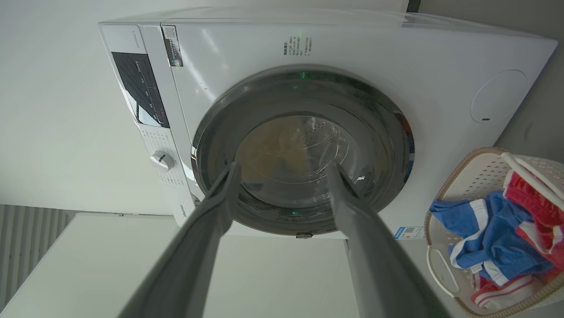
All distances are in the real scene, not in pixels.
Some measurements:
- Distance of the spot at pixel (x=364, y=76) relative to the spot at pixel (x=432, y=92)? Reply in plain English.
- The actual distance between the spot at pixel (x=432, y=92) and the spot at pixel (x=364, y=76) is close to 142 mm.
- Could you estimate how far the spot at pixel (x=432, y=92) is from the camera? Reply in plain English.
- The spot at pixel (x=432, y=92) is at a depth of 411 mm.
- Find the distance between the spot at pixel (x=283, y=306) and the camera. Reply in plain English.
- In camera coordinates, the spot at pixel (x=283, y=306) has a depth of 1104 mm.
- Check the photo: how much farther is the spot at pixel (x=311, y=269) than the spot at pixel (x=364, y=76)? Reply in plain English.
- Relative to the spot at pixel (x=364, y=76), the spot at pixel (x=311, y=269) is further back by 880 mm.
- How far would I have to move to get from the spot at pixel (x=331, y=32) to the spot at pixel (x=283, y=306) in a straight line? Reply in plain English.
- The distance separating the spot at pixel (x=331, y=32) and the spot at pixel (x=283, y=306) is roughly 1229 mm.
- If I'm looking through this camera, how far away is the spot at pixel (x=331, y=32)? Reply in plain English.
- The scene depth at the spot at pixel (x=331, y=32) is 350 mm.
- What's the depth to the spot at pixel (x=395, y=140)? Reply in plain English.
- Measured from the camera, the spot at pixel (x=395, y=140) is 426 mm away.
